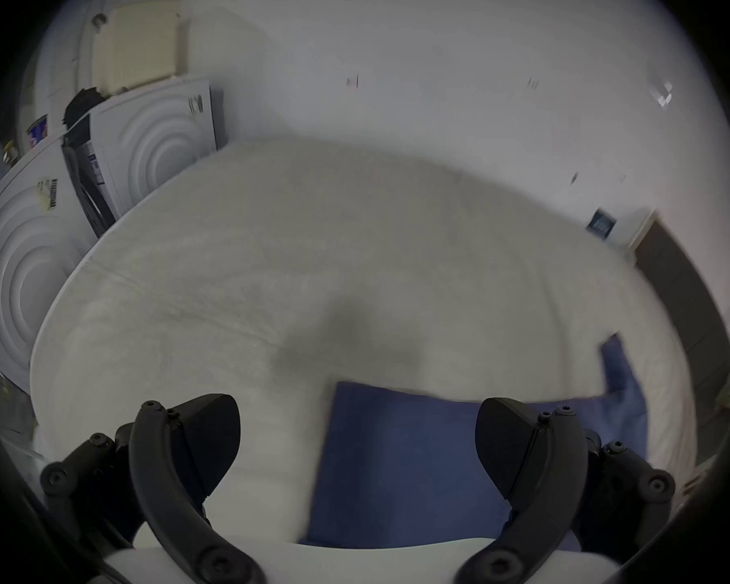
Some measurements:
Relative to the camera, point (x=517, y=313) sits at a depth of 12.1 inches.
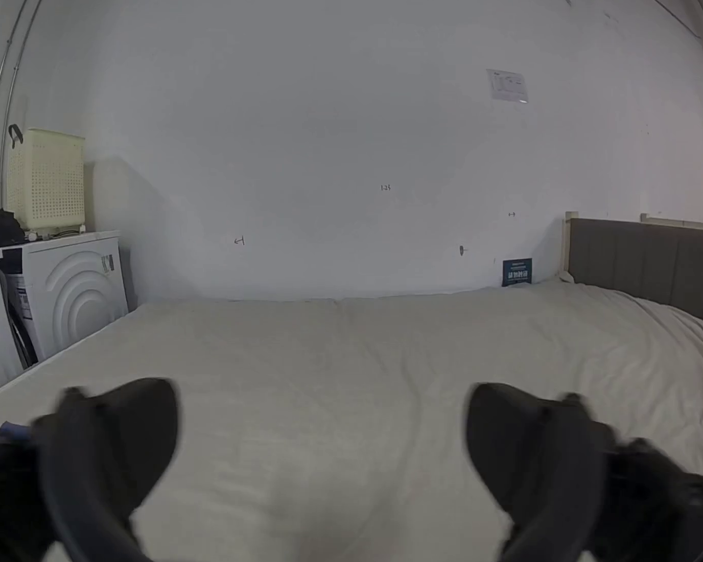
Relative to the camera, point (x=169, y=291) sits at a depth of 48.3 inches.
